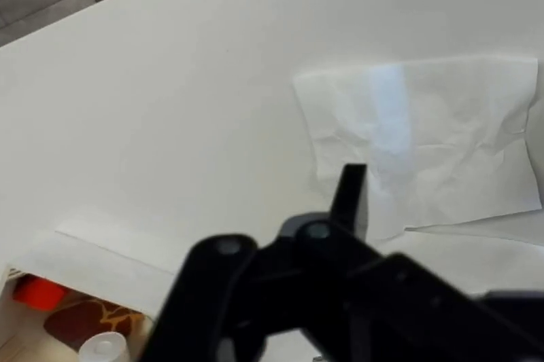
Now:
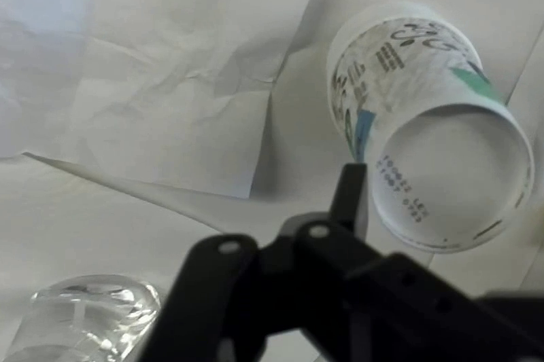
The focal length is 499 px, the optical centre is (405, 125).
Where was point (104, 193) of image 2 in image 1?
[448, 239]
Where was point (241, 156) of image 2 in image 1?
[524, 184]
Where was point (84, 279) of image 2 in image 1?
hidden
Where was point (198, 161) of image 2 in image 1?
[500, 197]
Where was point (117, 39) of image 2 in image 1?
[432, 141]
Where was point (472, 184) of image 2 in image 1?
out of view
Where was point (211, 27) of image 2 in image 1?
[481, 112]
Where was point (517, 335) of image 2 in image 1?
on the gripper
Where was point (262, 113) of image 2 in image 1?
[525, 153]
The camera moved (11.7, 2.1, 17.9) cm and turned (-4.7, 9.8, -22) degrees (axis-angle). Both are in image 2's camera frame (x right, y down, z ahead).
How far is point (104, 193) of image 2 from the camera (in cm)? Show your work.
Same point in image 1: (448, 239)
Lens distortion: small
With the camera's turn undone = (448, 239) rotated by (4.7, -9.8, 22) degrees = (327, 190)
Disparity in x = 327 - 104 = 223 px
Pixels from centre = 327 - 405 = -78 px
Depth = (focal length * move right - pixels from centre * move ahead) / disparity = (499 * 11.7 - (-78) * 17.9) / 223 = (5838.3 - (-1396.2)) / 223 = 7234.5 / 223 = 32.4 cm
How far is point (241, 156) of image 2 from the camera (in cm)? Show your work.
Same point in image 1: (524, 184)
Lens distortion: small
With the camera's turn undone = (524, 184) rotated by (4.7, -9.8, 22) degrees = (416, 166)
Disparity in x = 416 - 241 = 175 px
Pixels from centre = 416 - 405 = 11 px
Depth = (focal length * move right - pixels from centre * move ahead) / disparity = (499 * 11.7 - 11 * 17.9) / 175 = (5838.3 - 196.9) / 175 = 5641.4 / 175 = 32.2 cm
